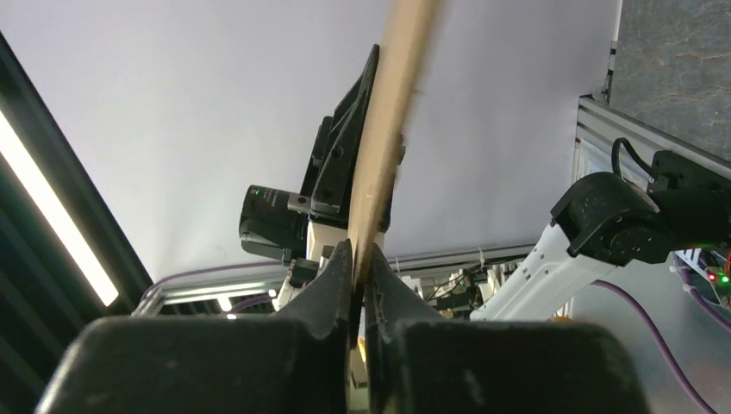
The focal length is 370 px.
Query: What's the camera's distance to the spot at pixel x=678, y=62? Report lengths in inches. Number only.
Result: 15.8
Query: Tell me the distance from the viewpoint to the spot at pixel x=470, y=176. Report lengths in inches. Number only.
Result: 27.7
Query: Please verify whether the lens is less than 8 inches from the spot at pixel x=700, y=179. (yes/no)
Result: No.
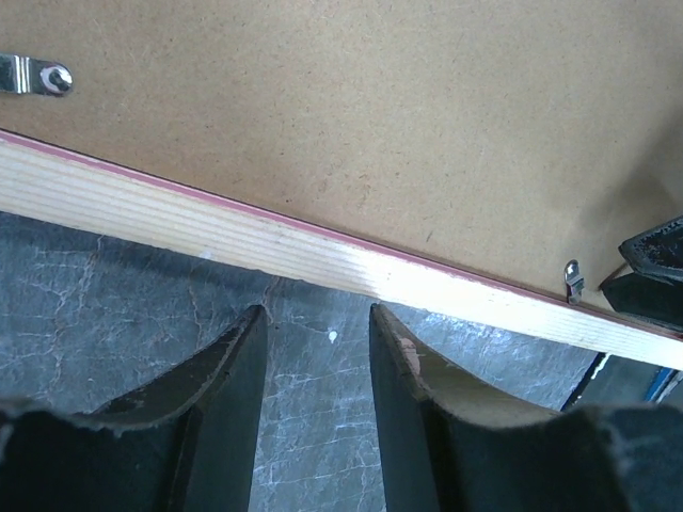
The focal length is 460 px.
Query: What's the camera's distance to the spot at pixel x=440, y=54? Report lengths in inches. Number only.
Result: 5.4
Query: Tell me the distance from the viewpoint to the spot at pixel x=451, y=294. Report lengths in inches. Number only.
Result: 6.3
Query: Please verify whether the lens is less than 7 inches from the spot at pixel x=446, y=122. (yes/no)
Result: Yes.
